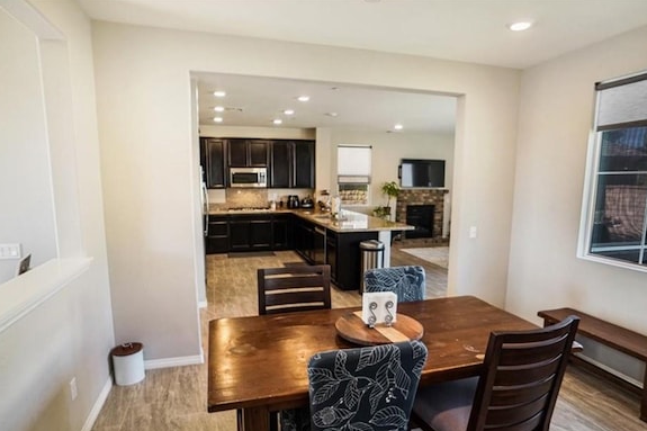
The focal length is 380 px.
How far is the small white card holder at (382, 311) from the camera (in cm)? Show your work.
Opposite edges: (374, 292), (374, 327)
Real size ~ 18.3 cm
Size in pixels = 327 - 292 = 35 px
Distance from the camera = focal length * real size / size in pixels = 380 * 18.3 / 35 = 198.7 cm
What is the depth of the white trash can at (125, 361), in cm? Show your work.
Opposite edges: (127, 342), (127, 386)
Real size ~ 33.7 cm
Size in pixels = 386 - 342 = 44 px
Distance from the camera = focal length * real size / size in pixels = 380 * 33.7 / 44 = 291.0 cm
